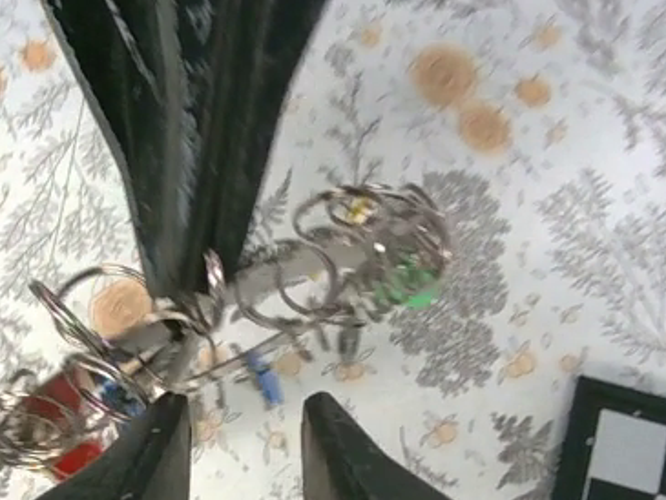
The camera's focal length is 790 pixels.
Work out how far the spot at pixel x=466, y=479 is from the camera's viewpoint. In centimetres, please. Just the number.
43.4
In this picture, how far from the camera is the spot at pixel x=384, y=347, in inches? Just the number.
17.7
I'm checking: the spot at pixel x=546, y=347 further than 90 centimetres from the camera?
nope
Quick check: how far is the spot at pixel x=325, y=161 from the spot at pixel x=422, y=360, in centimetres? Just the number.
13.0
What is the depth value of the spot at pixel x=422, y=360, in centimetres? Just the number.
45.0
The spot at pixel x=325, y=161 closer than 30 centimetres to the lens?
nope
